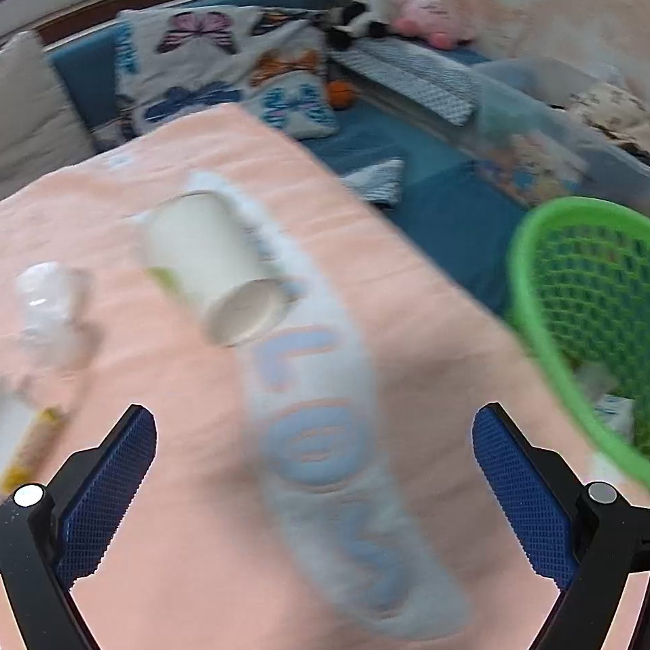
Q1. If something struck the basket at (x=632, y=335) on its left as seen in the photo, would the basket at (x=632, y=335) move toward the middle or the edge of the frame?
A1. the edge

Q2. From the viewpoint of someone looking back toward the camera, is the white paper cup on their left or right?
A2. right

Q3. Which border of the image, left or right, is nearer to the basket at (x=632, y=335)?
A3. right

